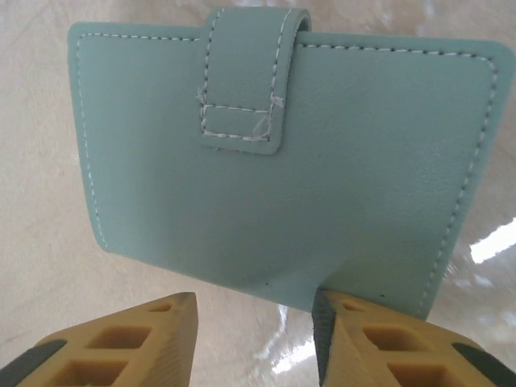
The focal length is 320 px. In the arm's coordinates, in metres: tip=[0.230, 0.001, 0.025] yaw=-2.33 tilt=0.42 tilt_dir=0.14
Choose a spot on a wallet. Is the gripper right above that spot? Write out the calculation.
Wallet: pixel (282, 161)
Spot straight below the gripper: (258, 306)
Error right in the image ≈ 0.010 m
Error up in the image ≈ 0.044 m
Image right, in the arm's axes = (cos(yaw), sin(yaw)) = (cos(-2.33), sin(-2.33)) = (-0.688, -0.725)
Image up, in the arm's axes = (-sin(yaw), cos(yaw)) = (0.725, -0.688)
Move = error right × image right + error up × image up = 0.010 × (-0.688, -0.725) + 0.044 × (0.725, -0.688) = (0.025, -0.038) m
Target = tip + move = (0.230, 0.001) + (0.025, -0.038) = (0.255, -0.037) m
Length of the move = √(0.025² + (-0.038)²) = 0.045 m
Lined up (within 0.02 m)? 0.045 ≥ 0.02, so no
